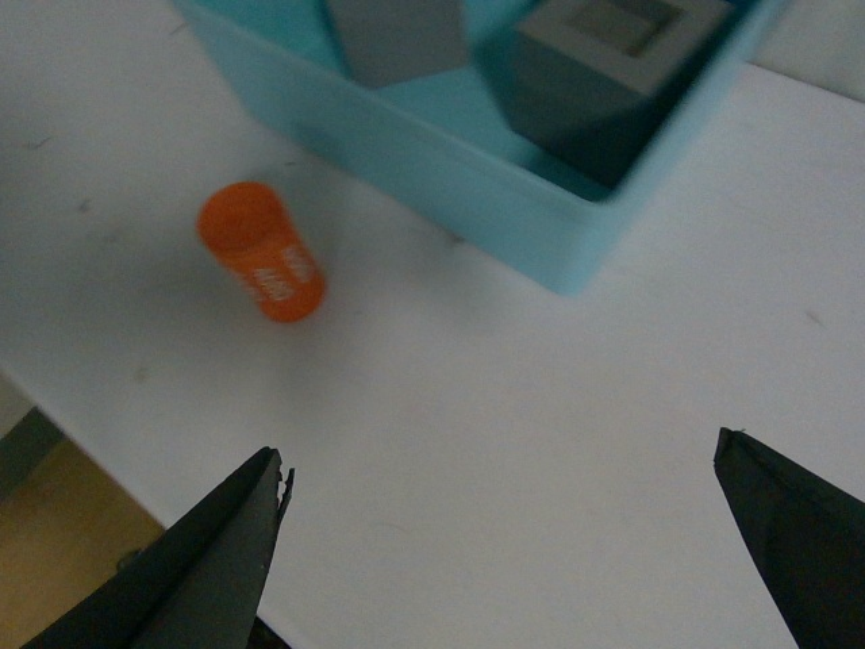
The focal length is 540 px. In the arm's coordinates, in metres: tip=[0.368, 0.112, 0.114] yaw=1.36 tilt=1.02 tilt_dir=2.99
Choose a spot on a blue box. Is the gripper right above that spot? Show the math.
Blue box: pixel (430, 141)
Where the gripper would land: (478, 559)
Error right in the image ≈ -0.017 m
Error up in the image ≈ 0.170 m
Image right, in the arm's axes = (cos(yaw), sin(yaw)) = (cos(1.36), sin(1.36)) = (0.209, 0.978)
Image up, in the arm's axes = (-sin(yaw), cos(yaw)) = (-0.978, 0.209)
Move = error right × image right + error up × image up = -0.017 × (0.209, 0.978) + 0.170 × (-0.978, 0.209) = (-0.170, 0.019) m
New position = tip + move = (0.368, 0.112) + (-0.170, 0.019) = (0.198, 0.131) m
Distance to move = √((-0.170)² + 0.019²) = 0.171 m
Lined up (within 0.02 m)? 0.171 ≥ 0.02, so no
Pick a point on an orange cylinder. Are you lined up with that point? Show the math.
Orange cylinder: pixel (248, 230)
Where the gripper would land: (478, 559)
Error right in the image ≈ -0.112 m
Error up in the image ≈ 0.145 m
Image right, in the arm's axes = (cos(yaw), sin(yaw)) = (cos(1.36), sin(1.36)) = (0.209, 0.978)
Image up, in the arm's axes = (-sin(yaw), cos(yaw)) = (-0.978, 0.209)
Move = error right × image right + error up × image up = -0.112 × (0.209, 0.978) + 0.145 × (-0.978, 0.209) = (-0.165, -0.079) m
New position = tip + move = (0.368, 0.112) + (-0.165, -0.079) = (0.203, 0.033) m
Distance to move = √((-0.165)² + (-0.079)²) = 0.183 m
Lined up (within 0.02 m)? 0.183 ≥ 0.02, so no
